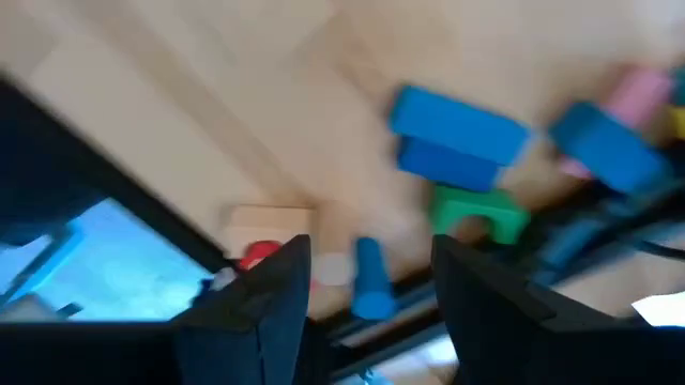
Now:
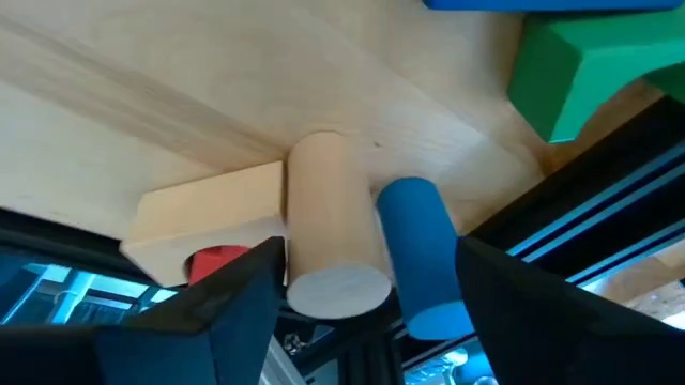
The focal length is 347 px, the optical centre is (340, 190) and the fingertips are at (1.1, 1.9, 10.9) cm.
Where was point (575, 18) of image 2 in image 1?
[449, 186]
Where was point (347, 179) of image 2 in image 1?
[343, 229]
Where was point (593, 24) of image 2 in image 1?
[454, 190]
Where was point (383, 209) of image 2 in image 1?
[358, 247]
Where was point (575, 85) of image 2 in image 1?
[443, 212]
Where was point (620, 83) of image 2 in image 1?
[461, 216]
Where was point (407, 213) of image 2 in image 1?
[367, 253]
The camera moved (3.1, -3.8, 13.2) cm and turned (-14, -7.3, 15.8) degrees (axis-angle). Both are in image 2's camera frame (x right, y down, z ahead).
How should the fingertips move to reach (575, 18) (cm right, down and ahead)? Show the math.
Match in image 1: (449, 186)
Lens distortion: small
Without the rotation = (449, 186) rotated by (14, 7.3, -15.8) degrees = (488, 58)
Shift in x = 488 − 575 = -87 px
Pixels from centre = 488 − 340 = 148 px
Depth = (focal length × move right − pixels from centre × move ahead) ÷ shift = (347 × 3.1 − 148 × 13.2) ÷ (-87) = (1075.7 − 1953.6) ÷ (-87) = -877.9 ÷ (-87) = 10.1 cm
Right of the camera = (x − centre x) × depth ÷ focal length = (575 − 340) × 10.1 ÷ 347 = 6.8 cm
Down from the camera = (y − centre y) × depth ÷ focal length = (18 − 190) × 10.1 ÷ 347 = -5.0 cm
Offset = (right, down, depth) − fingertips = (6.8, -5.0, 10.1) − (1.1, 1.9, 10.9) = (5.7, -6.9, -0.8) cm
Between the fingers? no
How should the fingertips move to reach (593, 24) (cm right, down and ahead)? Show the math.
Match in image 1: (454, 190)
Lens distortion: small
Without the rotation = (454, 190) rotated by (14, 7.3, -15.8) degrees = (494, 61)
Shift in x = 494 − 593 = -99 px
Pixels from centre = 494 − 340 = 154 px
Depth = (focal length × move right − pixels from centre × move ahead) ÷ shift = (347 × 3.1 − 154 × 13.2) ÷ (-99) = (1075.7 − 2032.8) ÷ (-99) = -957.1 ÷ (-99) = 9.7 cm
Right of the camera = (x − centre x) × depth ÷ focal length = (593 − 340) × 9.7 ÷ 347 = 7.1 cm
Down from the camera = (y − centre y) × depth ÷ focal length = (24 − 190) × 9.7 ÷ 347 = -4.6 cm
Offset = (right, down, depth) − fingertips = (7.1, -4.6, 9.7) − (1.1, 1.9, 10.9) = (6.0, -6.5, -1.2) cm
Between the fingers? no
